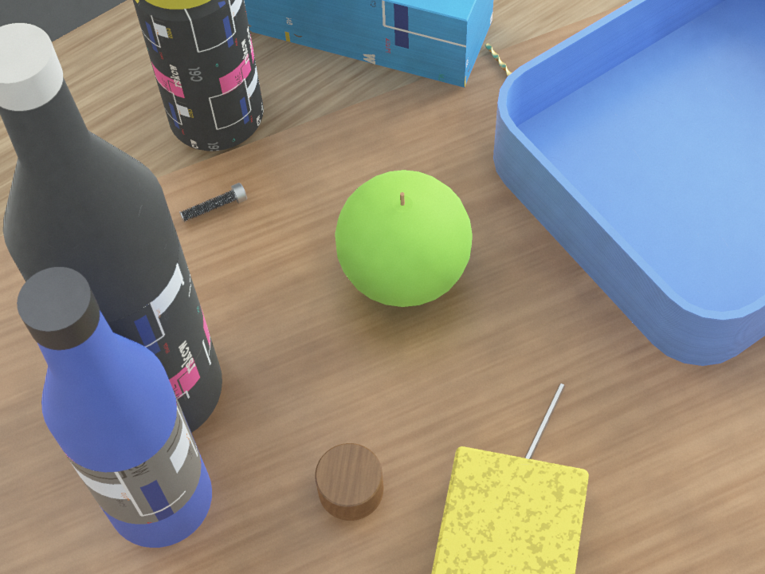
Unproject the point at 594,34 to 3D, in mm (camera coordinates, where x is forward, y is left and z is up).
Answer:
(796, -136, 162)

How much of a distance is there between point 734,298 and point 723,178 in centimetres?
8.9

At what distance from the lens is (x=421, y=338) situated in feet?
2.463

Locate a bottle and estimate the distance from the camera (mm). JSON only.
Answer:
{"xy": [100, 221], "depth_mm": 545}

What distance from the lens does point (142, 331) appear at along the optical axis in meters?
0.610

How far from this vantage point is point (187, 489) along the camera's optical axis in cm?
65.3

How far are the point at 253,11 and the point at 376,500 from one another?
0.360 meters

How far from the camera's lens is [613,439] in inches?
28.13

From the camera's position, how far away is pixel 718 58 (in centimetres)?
84.7

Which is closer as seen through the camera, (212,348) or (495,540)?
(495,540)

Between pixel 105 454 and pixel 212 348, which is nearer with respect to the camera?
pixel 105 454

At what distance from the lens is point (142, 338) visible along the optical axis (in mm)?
615

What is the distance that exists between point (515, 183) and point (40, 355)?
1.029 ft

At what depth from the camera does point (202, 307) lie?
2.513 feet

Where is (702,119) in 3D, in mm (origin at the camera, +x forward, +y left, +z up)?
(822, -212, 111)

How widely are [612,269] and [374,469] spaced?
18.7 cm

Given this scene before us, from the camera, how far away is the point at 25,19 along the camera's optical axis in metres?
1.872

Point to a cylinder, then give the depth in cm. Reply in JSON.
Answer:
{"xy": [349, 481], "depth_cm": 68.1}

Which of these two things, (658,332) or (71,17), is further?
(71,17)
